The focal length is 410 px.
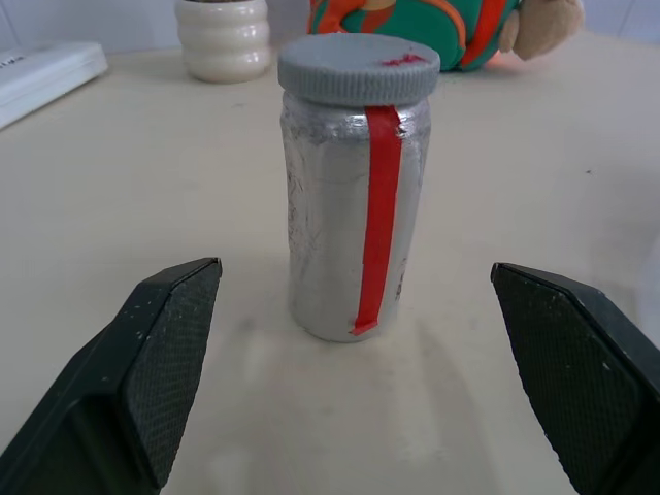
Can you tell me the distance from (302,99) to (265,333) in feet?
0.310

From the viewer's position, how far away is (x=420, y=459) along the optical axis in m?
0.128

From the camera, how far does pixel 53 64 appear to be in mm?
377

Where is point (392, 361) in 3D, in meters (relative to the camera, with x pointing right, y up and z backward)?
(0.025, -0.044, -0.159)

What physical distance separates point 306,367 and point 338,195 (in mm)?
69

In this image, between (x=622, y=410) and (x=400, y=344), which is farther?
(x=400, y=344)

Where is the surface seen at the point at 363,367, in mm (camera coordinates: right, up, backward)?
(13, -46, -156)

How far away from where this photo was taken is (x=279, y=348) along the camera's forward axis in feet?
0.531

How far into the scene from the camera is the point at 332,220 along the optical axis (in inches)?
5.18

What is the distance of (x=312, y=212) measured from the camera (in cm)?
13.3

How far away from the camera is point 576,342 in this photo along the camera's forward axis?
0.069 m

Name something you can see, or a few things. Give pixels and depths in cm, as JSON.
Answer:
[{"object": "capped jar", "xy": [354, 221], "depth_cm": 13.1}]

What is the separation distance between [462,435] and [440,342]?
4.0 cm

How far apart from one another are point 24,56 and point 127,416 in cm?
48.3

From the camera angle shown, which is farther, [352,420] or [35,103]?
[35,103]

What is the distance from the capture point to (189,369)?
0.079 m

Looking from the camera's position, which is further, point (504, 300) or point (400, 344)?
point (400, 344)

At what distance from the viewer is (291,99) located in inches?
4.81
